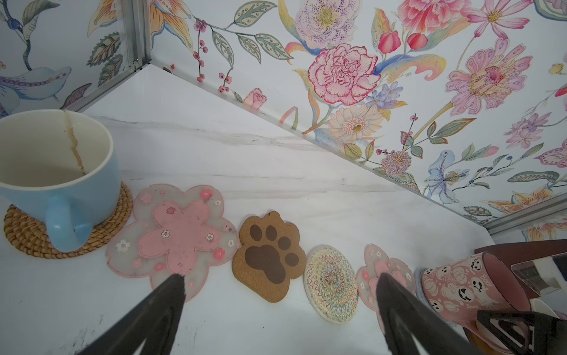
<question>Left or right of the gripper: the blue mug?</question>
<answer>left</answer>
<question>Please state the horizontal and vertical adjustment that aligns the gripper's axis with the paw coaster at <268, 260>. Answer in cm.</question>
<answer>left 1.5, then down 15.8</answer>
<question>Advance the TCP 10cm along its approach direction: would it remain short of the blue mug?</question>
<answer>yes</answer>
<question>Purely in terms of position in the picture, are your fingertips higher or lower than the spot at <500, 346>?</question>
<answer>higher</answer>
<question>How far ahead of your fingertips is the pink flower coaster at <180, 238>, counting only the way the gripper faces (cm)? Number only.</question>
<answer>14.5</answer>
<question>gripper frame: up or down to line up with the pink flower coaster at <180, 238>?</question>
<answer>down</answer>
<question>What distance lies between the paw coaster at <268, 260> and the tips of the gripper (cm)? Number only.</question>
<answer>22.0</answer>
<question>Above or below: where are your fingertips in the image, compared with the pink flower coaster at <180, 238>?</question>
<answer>below</answer>
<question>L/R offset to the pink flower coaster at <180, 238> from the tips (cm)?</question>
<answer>left 13.4</answer>
